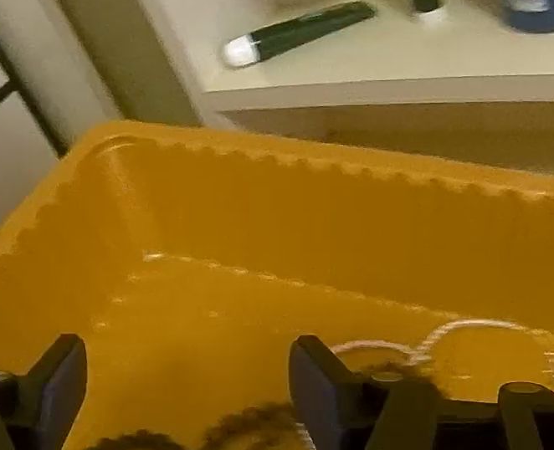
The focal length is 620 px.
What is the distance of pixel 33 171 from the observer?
0.485 meters

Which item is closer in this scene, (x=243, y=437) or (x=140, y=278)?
(x=243, y=437)

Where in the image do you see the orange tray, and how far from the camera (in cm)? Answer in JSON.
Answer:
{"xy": [356, 197], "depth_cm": 26.7}

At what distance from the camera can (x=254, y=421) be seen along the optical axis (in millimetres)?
252

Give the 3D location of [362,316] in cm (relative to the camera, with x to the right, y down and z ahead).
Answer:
(3.9, 4.1, 28.1)

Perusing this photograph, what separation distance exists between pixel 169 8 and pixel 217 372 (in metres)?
0.176

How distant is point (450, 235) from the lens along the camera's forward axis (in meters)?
0.255

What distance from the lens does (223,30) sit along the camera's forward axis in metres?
0.331

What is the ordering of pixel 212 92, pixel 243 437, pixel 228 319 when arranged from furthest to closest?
pixel 212 92 → pixel 228 319 → pixel 243 437

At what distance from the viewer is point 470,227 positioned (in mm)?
249

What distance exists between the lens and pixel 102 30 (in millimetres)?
449

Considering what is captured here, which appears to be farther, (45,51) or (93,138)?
(45,51)

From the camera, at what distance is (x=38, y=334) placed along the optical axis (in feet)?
0.883

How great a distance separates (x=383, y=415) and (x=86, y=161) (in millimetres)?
233

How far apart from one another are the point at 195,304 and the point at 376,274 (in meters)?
0.087

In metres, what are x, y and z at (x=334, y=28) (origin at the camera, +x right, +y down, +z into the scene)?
(0.032, -0.104, 0.324)

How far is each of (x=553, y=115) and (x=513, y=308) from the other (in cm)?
13.8

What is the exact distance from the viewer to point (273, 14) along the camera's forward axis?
0.370 m
